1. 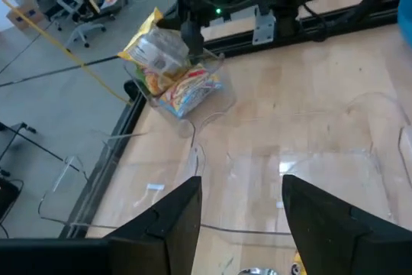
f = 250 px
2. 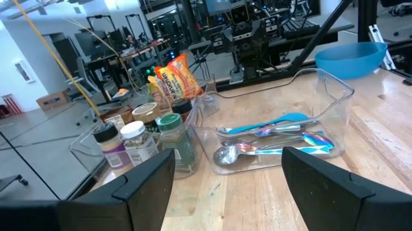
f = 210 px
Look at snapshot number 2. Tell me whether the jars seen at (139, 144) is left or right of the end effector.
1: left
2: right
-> 1
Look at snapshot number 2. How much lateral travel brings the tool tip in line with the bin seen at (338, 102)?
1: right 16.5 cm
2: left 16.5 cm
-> 1
